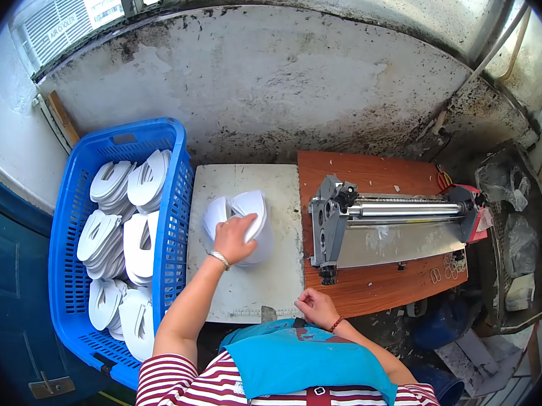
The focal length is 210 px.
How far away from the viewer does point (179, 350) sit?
0.265m

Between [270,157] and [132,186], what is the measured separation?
62.7 cm

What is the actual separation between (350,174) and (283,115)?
1.100 ft

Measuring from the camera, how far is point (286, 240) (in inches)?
25.84

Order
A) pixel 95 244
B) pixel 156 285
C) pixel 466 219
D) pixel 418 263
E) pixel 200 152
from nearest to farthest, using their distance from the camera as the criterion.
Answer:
pixel 156 285, pixel 466 219, pixel 95 244, pixel 418 263, pixel 200 152

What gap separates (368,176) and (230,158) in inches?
24.80

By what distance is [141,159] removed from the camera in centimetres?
70.1

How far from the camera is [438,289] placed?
591 millimetres

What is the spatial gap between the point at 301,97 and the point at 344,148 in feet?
1.266

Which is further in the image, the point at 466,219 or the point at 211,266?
the point at 466,219

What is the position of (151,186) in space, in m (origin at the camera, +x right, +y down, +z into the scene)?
(-0.387, -0.052, 0.596)

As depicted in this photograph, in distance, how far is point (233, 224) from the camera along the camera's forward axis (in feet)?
1.574

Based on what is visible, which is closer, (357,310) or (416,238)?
(416,238)

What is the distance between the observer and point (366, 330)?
1172mm

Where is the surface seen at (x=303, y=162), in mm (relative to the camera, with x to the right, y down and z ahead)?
(119, -151, 759)

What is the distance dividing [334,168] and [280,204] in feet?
0.827

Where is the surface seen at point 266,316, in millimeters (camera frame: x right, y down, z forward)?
(-16, 347, 567)

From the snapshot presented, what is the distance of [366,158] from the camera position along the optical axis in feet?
2.537

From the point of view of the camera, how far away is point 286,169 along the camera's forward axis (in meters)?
0.751

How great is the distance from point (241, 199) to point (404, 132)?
0.788 m

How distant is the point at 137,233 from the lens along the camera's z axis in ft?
1.795

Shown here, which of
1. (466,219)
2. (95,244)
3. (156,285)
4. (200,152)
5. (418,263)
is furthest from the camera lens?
(200,152)

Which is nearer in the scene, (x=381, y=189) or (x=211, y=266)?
(x=211, y=266)
